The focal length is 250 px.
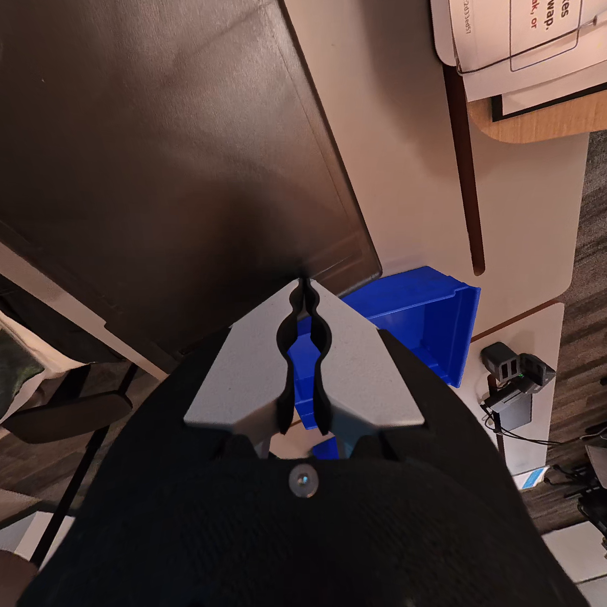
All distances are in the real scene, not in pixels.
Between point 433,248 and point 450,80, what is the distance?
0.206 metres

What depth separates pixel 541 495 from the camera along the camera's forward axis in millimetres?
3337

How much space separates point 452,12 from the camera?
17.7 cm

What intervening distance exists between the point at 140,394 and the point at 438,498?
178.7cm

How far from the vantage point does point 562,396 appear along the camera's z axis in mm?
2269

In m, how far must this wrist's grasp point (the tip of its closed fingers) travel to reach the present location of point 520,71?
0.223

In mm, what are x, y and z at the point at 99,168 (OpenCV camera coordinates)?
(-87, -58, 109)

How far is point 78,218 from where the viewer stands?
11.8 centimetres

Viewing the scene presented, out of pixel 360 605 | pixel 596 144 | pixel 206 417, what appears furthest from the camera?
pixel 596 144

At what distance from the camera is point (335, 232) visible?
0.143 metres

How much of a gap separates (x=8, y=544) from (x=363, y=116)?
301.8 cm

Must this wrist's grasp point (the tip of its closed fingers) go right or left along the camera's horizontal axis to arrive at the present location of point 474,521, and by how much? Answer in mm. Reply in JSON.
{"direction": "right", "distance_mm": 30}

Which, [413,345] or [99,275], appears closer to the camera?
[99,275]

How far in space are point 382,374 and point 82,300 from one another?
16.0 cm

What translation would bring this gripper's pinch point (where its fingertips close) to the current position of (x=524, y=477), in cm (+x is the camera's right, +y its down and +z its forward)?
(95.0, 76.3, 94.3)

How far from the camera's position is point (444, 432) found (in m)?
0.062

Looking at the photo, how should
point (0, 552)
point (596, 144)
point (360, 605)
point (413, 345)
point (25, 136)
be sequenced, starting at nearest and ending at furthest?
point (360, 605) < point (25, 136) < point (0, 552) < point (413, 345) < point (596, 144)

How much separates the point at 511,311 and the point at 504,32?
484 mm

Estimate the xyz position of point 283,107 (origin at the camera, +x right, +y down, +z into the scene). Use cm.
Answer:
(-0.9, -8.3, 10.9)

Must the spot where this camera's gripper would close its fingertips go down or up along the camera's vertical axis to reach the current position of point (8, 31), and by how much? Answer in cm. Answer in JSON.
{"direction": "up", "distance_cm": 7.6}

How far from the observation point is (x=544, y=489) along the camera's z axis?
3.298 m

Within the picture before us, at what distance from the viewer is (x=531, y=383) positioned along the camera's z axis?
22.51 inches

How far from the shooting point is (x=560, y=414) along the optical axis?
2.461 meters

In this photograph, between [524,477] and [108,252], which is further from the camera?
[524,477]

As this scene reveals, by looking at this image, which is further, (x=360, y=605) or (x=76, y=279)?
(x=76, y=279)

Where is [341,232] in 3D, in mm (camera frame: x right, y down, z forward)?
(22, -40, 143)

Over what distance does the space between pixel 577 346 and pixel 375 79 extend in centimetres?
259.5
